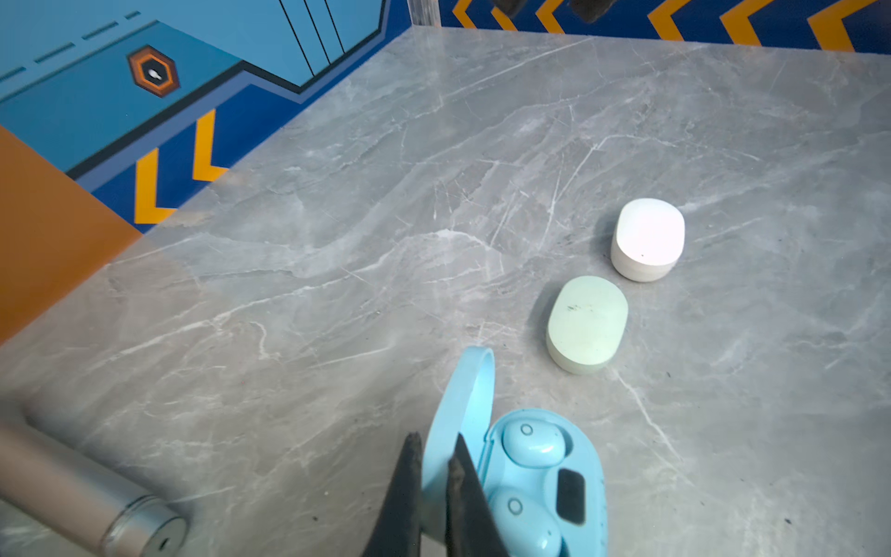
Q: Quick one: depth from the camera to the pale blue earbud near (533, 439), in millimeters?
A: 109 mm.
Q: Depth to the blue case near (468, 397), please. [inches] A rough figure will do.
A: 4 in.
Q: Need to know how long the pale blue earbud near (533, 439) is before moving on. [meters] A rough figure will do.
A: 0.02 m.
